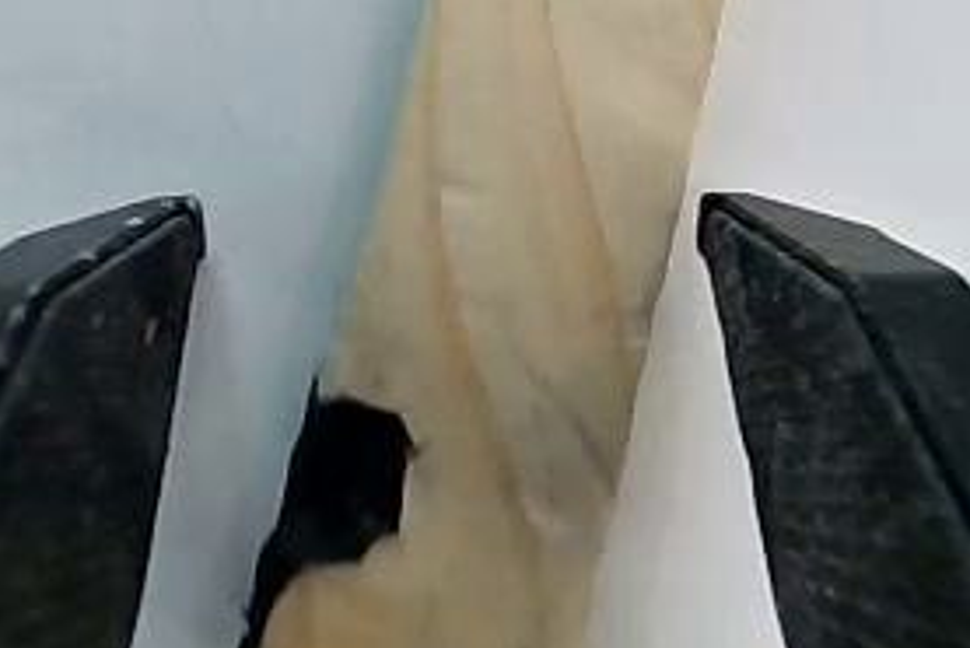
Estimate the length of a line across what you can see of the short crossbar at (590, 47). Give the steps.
Actual size ≈ 2.8 cm
Endpoints: (424, 11), (708, 73)
Apparent size = √((708 - 424)² + (73 - 11)²) = 291 px
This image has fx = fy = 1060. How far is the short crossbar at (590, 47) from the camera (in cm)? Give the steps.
Distance = focal length · actual size / apparent size = 1060 · 2.8 / 291 = 10.2 cm
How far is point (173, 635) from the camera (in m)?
0.10
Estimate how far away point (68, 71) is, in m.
0.10
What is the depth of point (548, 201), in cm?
9.8
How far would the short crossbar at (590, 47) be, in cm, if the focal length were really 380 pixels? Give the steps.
Distance = focal length · actual size / apparent size = 380 · 2.8 / 291 = 3.7 cm
